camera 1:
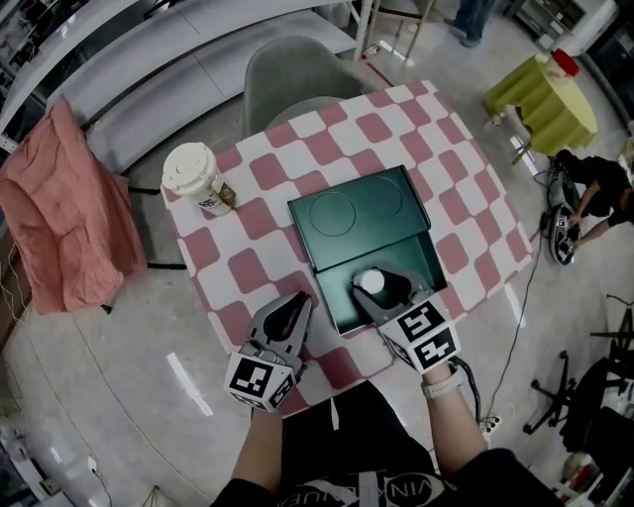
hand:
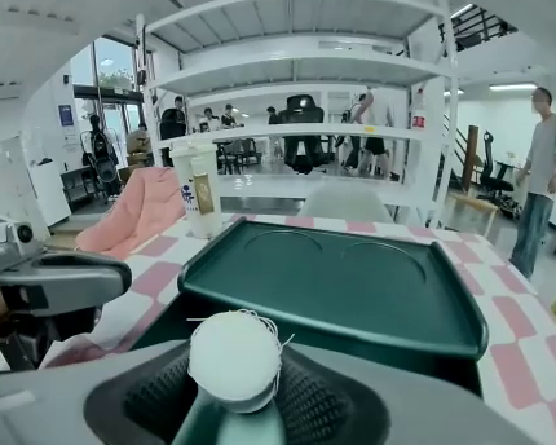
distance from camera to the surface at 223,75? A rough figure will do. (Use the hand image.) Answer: 115 cm.
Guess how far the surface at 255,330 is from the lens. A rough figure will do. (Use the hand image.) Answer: 8 cm.
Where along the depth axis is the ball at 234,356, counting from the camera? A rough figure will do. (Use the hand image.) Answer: 7 cm.
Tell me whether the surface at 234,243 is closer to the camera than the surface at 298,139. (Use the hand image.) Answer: Yes.
